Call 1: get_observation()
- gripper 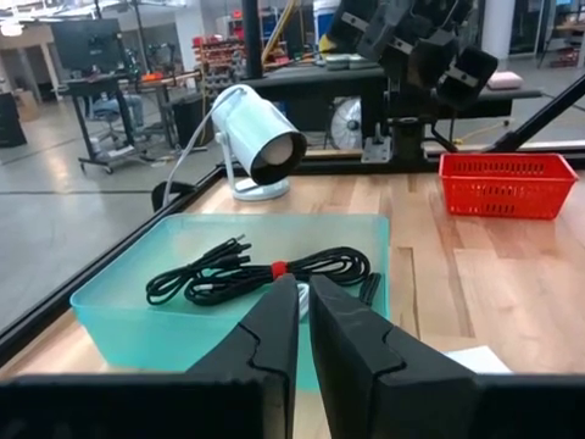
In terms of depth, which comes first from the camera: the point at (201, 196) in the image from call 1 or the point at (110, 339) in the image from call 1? point at (110, 339) in the image from call 1
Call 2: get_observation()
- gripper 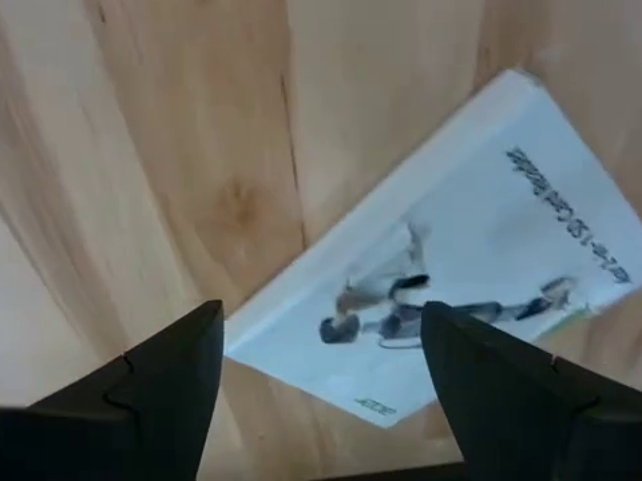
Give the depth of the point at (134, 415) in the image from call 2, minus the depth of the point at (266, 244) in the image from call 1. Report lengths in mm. -469
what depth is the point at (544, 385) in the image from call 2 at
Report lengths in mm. 67
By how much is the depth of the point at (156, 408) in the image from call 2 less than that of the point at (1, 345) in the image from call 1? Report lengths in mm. 304
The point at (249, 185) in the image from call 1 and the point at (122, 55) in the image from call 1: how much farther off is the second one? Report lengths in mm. 2464
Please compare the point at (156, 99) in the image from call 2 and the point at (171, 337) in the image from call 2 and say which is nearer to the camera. point at (171, 337) in the image from call 2
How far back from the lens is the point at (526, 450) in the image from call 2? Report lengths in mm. 71
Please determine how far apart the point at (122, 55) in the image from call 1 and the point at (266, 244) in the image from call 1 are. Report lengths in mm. 3357
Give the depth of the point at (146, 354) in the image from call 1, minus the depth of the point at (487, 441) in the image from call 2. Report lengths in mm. 259
